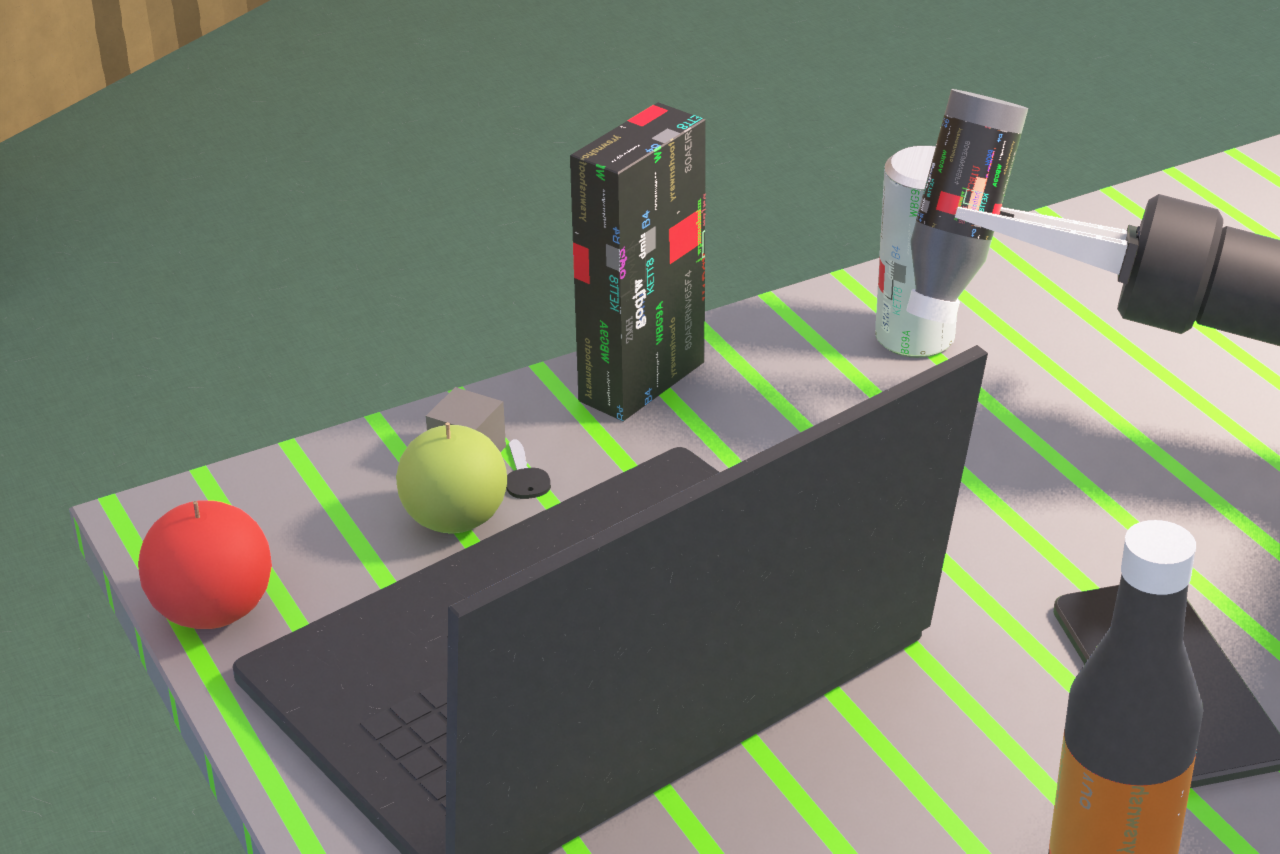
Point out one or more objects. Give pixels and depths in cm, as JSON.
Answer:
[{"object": "bottle", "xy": [1133, 711], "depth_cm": 101.0}, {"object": "box", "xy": [639, 258], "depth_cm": 140.2}]

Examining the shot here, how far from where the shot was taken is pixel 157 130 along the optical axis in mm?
3773

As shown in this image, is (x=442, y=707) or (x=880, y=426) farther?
(x=442, y=707)

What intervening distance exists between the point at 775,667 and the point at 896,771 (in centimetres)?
8.5

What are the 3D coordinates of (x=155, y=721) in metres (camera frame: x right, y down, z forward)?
(-0.555, 0.337, 2.621)

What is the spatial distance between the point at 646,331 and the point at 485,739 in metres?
0.440

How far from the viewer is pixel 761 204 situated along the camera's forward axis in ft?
11.657

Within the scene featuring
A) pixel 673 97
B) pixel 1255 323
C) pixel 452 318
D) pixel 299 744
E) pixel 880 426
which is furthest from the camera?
pixel 673 97

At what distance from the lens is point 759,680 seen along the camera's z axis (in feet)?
3.904

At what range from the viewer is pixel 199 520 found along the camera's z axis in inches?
49.97

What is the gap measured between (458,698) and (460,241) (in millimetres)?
2491

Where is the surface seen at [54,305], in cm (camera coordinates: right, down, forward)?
(-85.5, -17.7, 334.2)

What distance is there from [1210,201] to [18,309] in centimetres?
212.4

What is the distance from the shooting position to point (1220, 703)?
1.226 m

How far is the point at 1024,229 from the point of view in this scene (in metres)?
1.337

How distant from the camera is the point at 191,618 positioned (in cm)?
126.9

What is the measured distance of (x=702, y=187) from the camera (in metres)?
1.430

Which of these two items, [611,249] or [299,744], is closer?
[299,744]
